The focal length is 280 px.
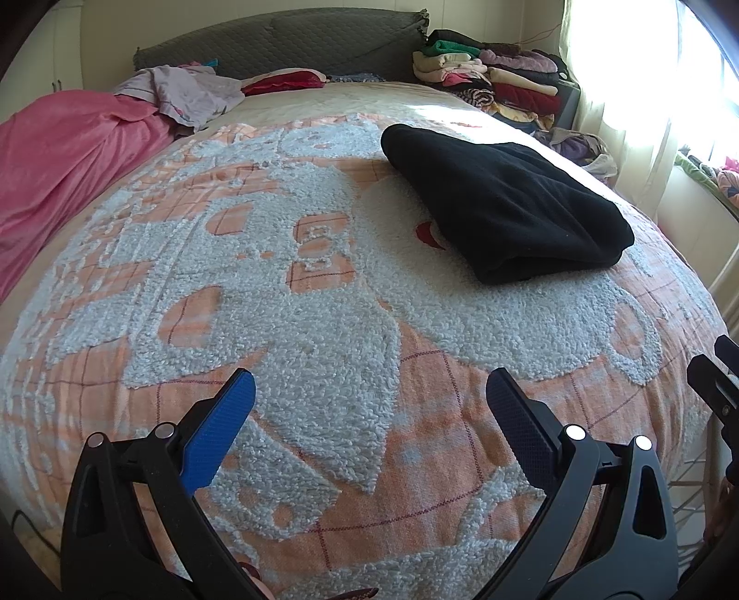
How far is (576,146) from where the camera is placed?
1.04 meters

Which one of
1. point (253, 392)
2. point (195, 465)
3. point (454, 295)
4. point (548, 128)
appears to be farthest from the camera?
point (548, 128)

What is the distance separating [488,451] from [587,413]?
0.241 feet

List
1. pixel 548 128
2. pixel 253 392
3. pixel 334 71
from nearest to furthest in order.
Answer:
1. pixel 253 392
2. pixel 548 128
3. pixel 334 71

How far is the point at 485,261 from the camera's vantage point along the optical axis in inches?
6.72

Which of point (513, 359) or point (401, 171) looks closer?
point (513, 359)

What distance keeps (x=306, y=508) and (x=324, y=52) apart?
2114mm

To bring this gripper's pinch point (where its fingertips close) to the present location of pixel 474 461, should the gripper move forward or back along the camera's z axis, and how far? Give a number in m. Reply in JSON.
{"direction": "back", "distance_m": 0.019}

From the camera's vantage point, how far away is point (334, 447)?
11.3 centimetres

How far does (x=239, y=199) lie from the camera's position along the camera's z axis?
267mm

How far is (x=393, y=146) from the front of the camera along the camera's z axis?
28.9 cm

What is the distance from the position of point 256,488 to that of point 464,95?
1.76 meters

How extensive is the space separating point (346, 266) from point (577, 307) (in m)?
0.18

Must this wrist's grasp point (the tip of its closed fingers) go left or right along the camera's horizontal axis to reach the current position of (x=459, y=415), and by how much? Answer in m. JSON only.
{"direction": "right", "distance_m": 0.045}

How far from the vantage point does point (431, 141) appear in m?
0.25

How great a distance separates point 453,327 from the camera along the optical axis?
0.16 metres

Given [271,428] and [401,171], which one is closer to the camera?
[271,428]

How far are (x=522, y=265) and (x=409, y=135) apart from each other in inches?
7.30

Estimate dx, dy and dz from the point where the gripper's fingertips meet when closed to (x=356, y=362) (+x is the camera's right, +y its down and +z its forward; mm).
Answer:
(-6, -1, 8)

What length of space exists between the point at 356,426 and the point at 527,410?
0.247ft

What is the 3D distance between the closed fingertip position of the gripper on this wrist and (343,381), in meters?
0.01

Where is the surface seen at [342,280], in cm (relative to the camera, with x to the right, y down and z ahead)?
(-1.7, -0.9, 18.4)

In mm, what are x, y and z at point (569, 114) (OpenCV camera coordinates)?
(1278, -1145, 1200)

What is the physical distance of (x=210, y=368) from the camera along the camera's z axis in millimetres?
131

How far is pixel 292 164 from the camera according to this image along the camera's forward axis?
13.06 inches

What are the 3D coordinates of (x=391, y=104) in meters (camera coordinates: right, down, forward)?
(0.072, -0.605, 0.759)

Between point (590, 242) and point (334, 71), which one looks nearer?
point (590, 242)
